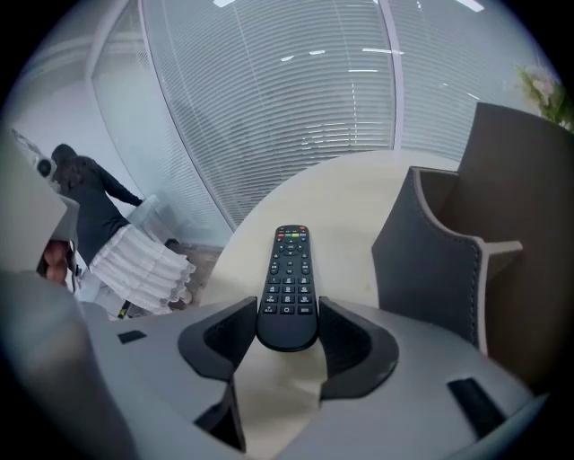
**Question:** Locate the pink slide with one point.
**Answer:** There isn't a pink slide in this view.

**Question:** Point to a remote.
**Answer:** (289, 269)

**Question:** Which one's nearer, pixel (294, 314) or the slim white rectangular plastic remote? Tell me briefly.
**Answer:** I don't see the slim white rectangular plastic remote anywhere in the frame.

